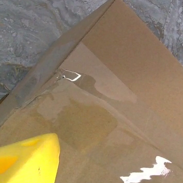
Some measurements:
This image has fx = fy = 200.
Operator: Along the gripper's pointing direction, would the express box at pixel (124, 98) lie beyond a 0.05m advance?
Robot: no
